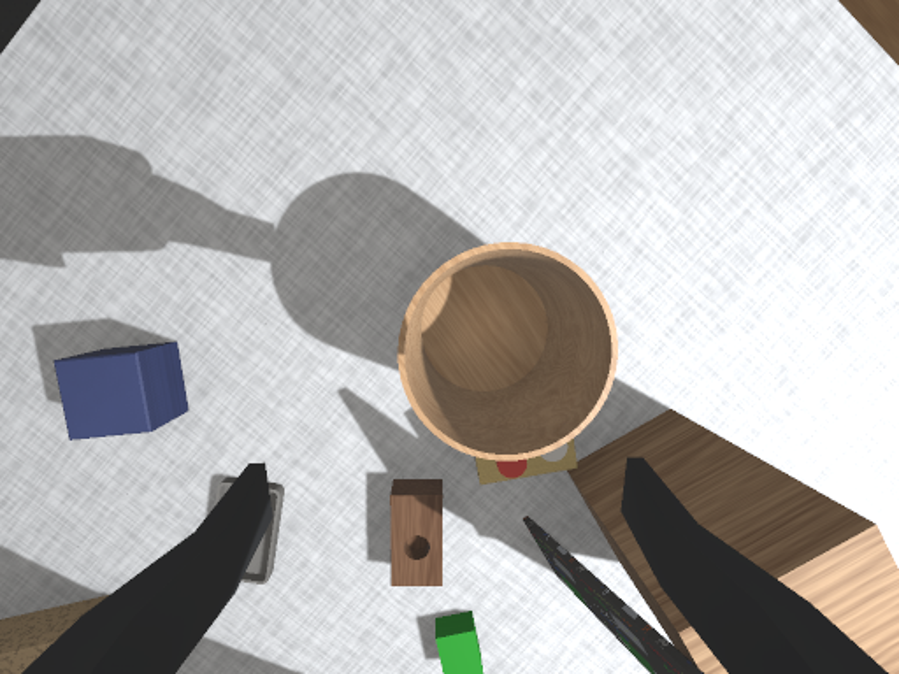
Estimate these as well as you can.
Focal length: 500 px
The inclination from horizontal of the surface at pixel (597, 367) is 89 deg.
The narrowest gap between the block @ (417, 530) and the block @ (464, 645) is 4 cm.
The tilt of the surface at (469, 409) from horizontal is 86 deg.
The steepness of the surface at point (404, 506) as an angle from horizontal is 0 deg.
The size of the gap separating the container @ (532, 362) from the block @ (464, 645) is 16 cm.
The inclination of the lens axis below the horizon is 83 deg.
